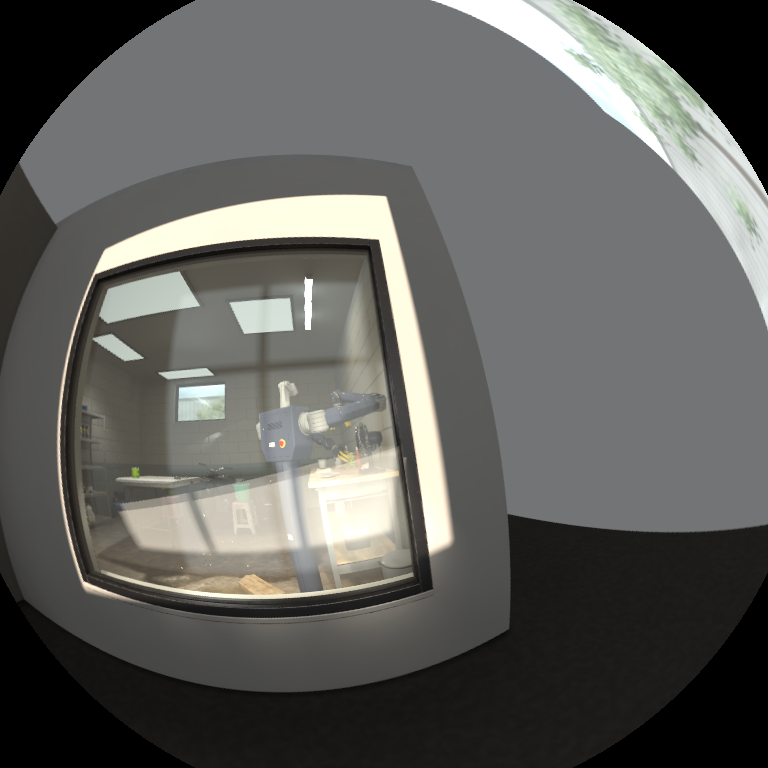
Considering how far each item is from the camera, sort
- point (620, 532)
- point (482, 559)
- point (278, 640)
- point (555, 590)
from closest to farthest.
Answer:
point (278, 640)
point (482, 559)
point (555, 590)
point (620, 532)

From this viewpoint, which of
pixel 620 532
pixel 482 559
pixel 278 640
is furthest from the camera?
pixel 620 532

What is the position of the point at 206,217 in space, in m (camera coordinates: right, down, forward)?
(-0.934, -0.876, 0.928)

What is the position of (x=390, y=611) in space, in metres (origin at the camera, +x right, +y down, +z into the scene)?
(0.024, 0.854, 0.703)

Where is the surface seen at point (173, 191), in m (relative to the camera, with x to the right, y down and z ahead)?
(-1.344, -1.229, 0.913)

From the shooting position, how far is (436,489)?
0.883 m

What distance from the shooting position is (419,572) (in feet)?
2.548

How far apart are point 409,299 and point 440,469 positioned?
71.3 cm

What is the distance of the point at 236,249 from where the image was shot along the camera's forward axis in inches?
36.87

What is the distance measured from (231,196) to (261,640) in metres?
2.105

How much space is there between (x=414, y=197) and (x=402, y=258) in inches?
24.51

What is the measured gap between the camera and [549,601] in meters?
0.865

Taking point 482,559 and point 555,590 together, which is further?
point 555,590

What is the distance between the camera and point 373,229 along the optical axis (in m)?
1.150

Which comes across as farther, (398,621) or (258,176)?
(258,176)

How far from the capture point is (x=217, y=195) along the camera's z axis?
0.980m

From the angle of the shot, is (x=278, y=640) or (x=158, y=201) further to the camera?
(x=158, y=201)

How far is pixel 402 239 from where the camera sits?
1.179m

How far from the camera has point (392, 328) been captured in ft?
3.324

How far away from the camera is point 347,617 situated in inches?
25.96

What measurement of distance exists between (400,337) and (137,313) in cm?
344.9

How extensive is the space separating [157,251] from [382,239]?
117.5cm

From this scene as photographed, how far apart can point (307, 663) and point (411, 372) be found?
1284mm
